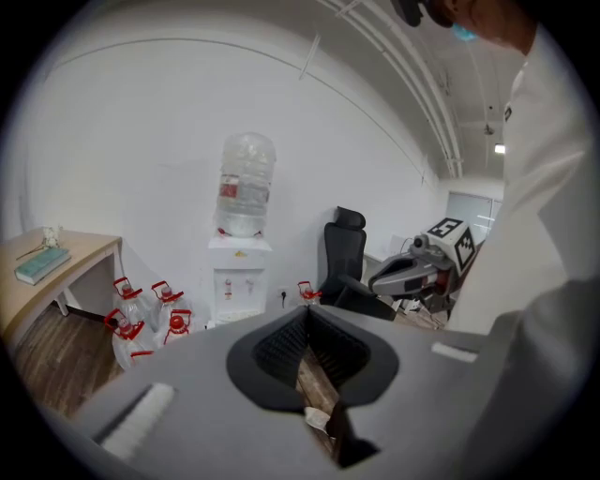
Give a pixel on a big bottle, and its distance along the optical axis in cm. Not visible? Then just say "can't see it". <247, 183>, 57.7 centimeters
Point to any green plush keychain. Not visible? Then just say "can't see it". can't see it
